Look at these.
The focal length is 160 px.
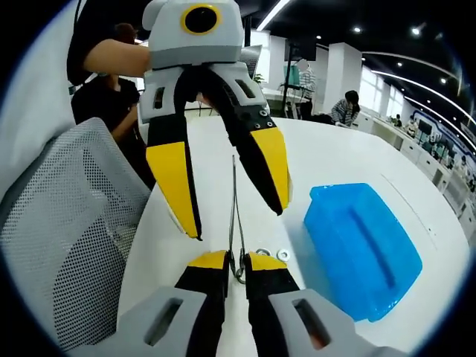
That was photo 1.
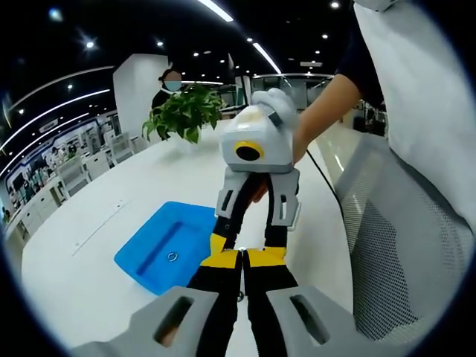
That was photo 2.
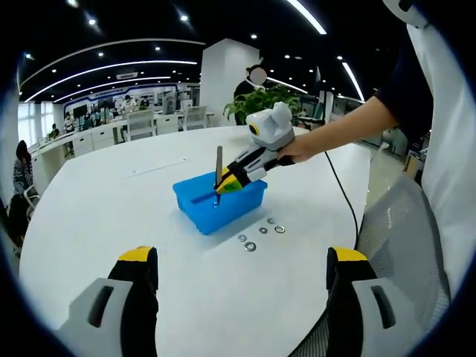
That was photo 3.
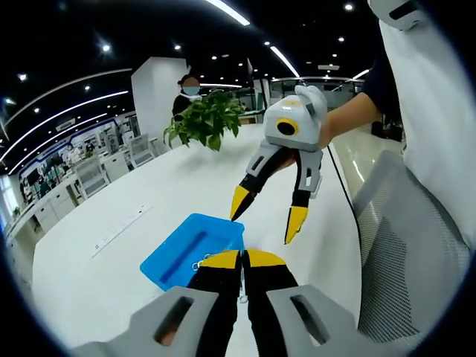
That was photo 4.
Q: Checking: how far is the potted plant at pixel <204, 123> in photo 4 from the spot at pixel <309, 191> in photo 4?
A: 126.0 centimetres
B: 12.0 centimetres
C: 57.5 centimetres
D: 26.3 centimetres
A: C
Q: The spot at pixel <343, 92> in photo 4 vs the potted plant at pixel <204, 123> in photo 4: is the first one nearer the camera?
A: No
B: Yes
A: A
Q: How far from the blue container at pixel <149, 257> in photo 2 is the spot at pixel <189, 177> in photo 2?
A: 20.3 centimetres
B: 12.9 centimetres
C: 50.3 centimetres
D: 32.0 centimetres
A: D
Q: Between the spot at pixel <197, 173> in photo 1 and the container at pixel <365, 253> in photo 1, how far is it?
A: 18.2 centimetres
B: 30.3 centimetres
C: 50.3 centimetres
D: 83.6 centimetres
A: B
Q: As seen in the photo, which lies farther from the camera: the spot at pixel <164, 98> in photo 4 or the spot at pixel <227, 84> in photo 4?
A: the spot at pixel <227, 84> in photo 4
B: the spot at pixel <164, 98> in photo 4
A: A
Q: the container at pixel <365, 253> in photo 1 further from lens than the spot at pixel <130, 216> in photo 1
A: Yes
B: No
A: B
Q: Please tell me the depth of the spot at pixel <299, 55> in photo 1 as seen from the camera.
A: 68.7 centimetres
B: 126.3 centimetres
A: B
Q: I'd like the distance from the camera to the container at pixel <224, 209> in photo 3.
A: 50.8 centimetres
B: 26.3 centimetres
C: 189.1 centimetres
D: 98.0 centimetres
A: B
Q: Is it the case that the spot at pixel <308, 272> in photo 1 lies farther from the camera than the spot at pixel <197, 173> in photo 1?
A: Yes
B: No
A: B
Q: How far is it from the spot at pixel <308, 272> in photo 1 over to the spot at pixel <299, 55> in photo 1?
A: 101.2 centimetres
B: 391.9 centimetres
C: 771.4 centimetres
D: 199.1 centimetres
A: D
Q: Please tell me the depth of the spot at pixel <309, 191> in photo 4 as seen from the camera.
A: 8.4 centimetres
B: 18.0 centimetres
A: B
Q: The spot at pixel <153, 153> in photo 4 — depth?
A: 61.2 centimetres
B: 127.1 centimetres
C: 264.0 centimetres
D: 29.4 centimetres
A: C
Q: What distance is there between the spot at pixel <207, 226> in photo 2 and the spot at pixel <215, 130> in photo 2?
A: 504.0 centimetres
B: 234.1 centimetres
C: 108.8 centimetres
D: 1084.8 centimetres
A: C
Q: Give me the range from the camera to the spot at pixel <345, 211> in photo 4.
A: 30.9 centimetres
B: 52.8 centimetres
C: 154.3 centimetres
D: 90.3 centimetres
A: A
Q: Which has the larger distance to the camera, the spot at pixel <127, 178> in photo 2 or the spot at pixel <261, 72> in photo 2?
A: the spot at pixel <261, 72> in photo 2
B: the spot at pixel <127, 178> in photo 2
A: A
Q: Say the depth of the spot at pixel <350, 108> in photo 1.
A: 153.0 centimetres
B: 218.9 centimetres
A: A
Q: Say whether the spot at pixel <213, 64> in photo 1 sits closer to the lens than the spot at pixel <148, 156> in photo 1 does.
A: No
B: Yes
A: A
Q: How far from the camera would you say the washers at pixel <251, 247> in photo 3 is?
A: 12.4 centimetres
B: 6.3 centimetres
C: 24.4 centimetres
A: C
